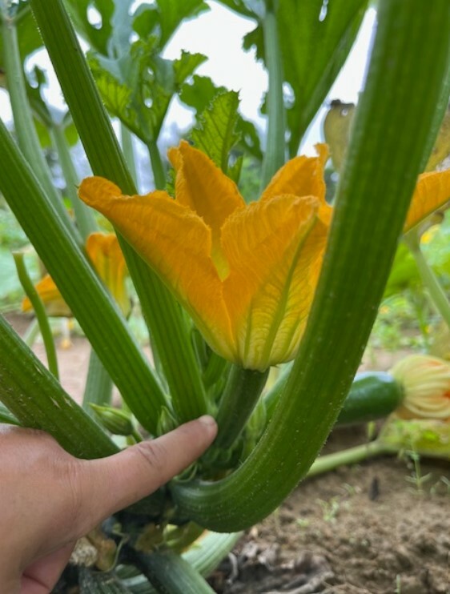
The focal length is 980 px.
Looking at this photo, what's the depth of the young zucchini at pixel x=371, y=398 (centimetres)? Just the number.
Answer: 88.7
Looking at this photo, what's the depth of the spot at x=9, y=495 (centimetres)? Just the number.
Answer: 62.6
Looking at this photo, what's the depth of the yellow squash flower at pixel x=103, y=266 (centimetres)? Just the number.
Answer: 86.2
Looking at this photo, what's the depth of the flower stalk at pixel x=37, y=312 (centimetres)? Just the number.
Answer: 81.8
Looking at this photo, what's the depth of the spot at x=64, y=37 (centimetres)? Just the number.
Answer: 69.2
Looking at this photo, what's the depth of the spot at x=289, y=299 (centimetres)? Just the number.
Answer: 63.7
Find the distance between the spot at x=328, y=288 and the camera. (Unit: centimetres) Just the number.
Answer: 56.2
